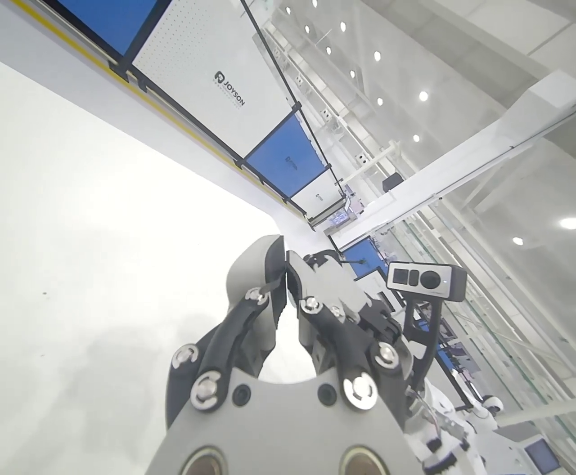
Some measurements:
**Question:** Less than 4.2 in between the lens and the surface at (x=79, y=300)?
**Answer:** nope

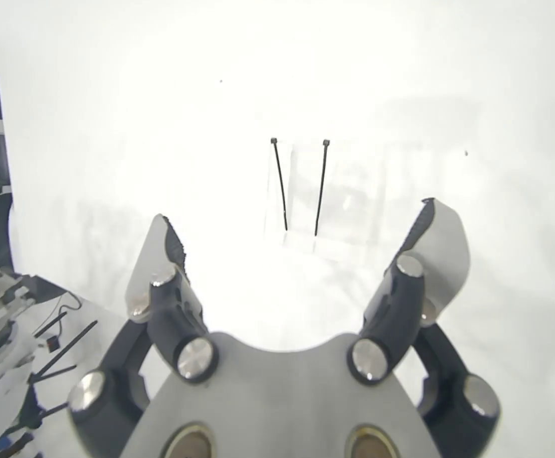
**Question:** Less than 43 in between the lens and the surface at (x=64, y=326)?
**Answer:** nope

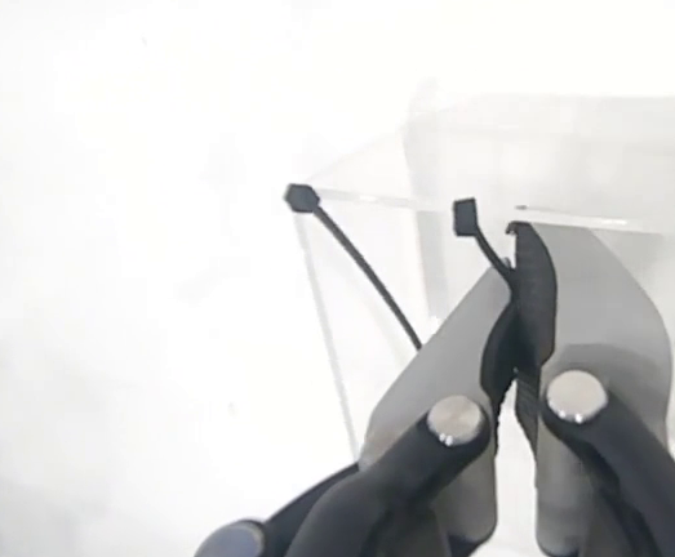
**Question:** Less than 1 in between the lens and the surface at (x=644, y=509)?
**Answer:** nope

